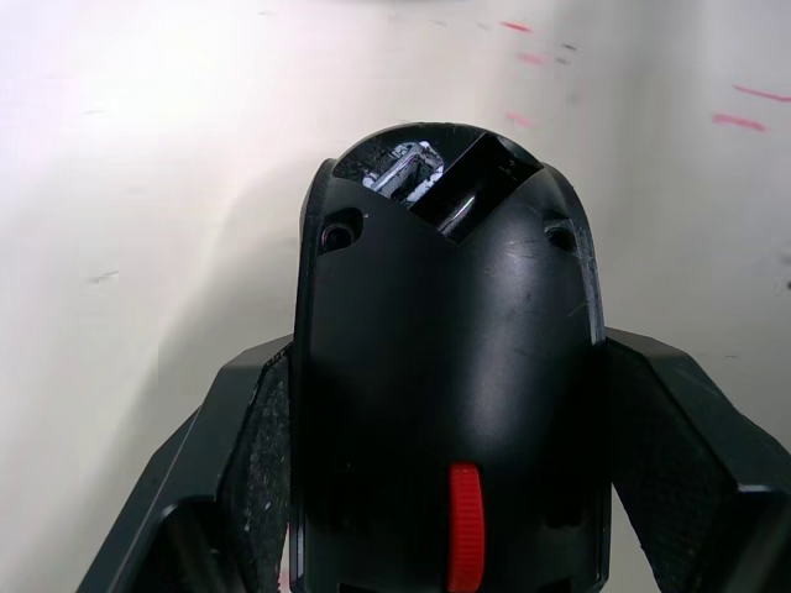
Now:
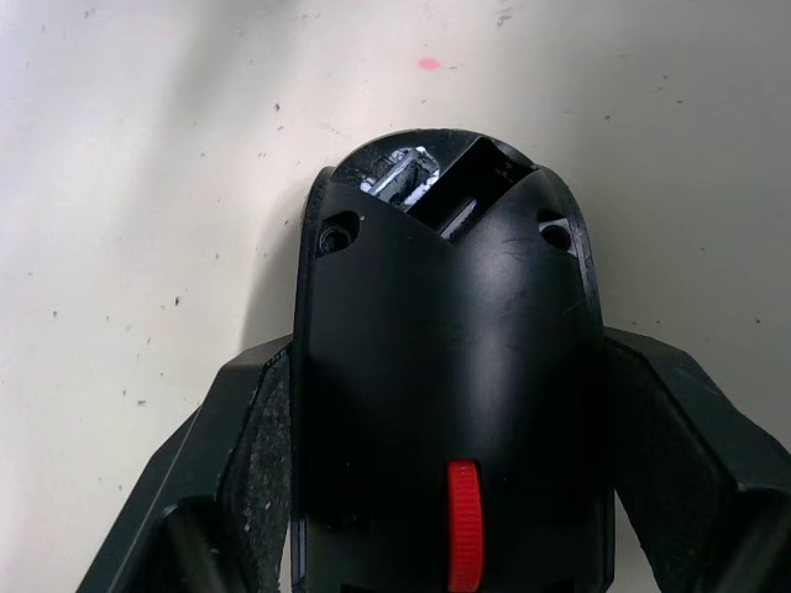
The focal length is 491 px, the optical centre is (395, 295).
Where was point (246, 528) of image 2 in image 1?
on the gripper
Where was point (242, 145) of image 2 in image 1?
hidden
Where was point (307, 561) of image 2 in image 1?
on the gripper
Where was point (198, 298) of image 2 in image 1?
hidden
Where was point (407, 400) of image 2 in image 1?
moved
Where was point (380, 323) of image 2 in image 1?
moved
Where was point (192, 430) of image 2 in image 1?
on the gripper
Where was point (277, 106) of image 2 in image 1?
hidden
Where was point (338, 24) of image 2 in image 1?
[456, 83]
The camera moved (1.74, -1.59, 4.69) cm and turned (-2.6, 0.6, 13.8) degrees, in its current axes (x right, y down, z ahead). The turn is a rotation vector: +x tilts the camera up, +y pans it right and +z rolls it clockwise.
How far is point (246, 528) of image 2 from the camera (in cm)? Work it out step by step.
Match in image 1: it moves with the camera, so can't triangulate
Estimated depth ≈ 5.9 cm
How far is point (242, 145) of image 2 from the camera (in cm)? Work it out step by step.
Match in image 1: hidden, so can't triangulate
Estimated depth ≈ 13.0 cm
